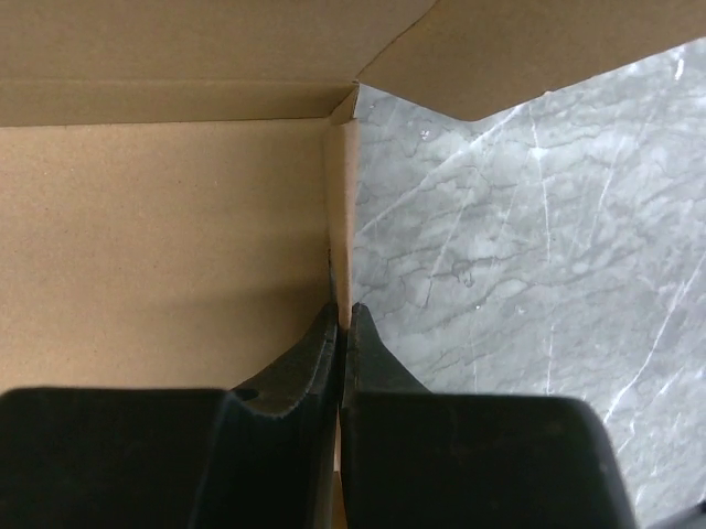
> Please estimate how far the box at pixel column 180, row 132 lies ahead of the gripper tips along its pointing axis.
Looks like 0.02 m.
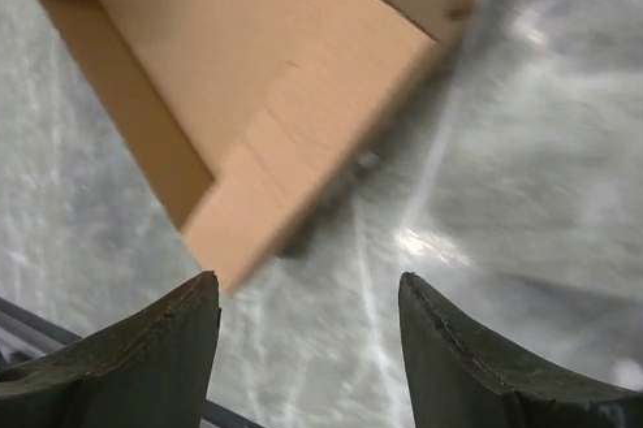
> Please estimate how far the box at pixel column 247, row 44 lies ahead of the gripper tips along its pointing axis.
Looks like 0.11 m.
